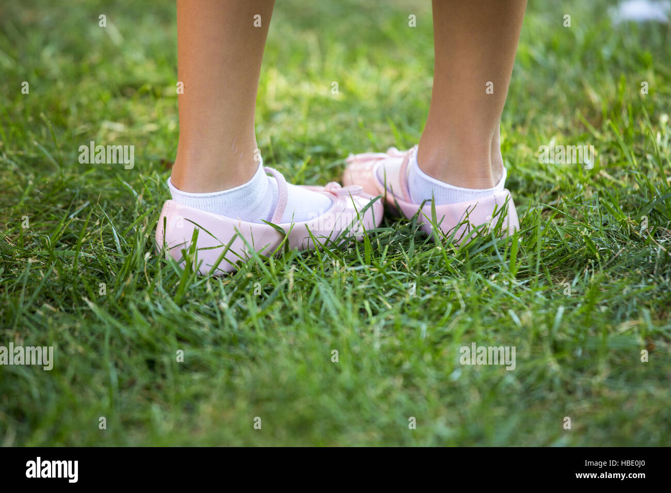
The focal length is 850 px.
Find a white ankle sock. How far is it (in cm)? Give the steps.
Location: (256, 200)
Opposite edges: (173, 196), (330, 203)
Size in the image = √((330 - 173)² + (203 - 196)²) = 157 px
Actual size ≈ 12.5 cm
Distance from the camera = focal length · actual size / size in the image = 850 · 12.5 / 157 = 67.7 cm
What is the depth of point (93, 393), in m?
0.555
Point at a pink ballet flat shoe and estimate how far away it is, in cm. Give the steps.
Location: (262, 238)
Opposite edges: (156, 242), (383, 210)
Size in the image = √((383 - 156)² + (242 - 210)²) = 229 px
Actual size ≈ 18.0 cm
Distance from the camera = focal length · actual size / size in the image = 850 · 18.0 / 229 = 66.8 cm
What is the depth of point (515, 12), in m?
0.658
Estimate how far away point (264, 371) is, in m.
0.562
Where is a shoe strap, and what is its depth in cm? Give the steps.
Location: (280, 194)
Opposite edges: (276, 169), (279, 223)
Size in the image = √((279 - 276)² + (223 - 169)²) = 54 px
Actual size ≈ 4.3 cm
Distance from the camera = focal length · actual size / size in the image = 850 · 4.3 / 54 = 67.7 cm
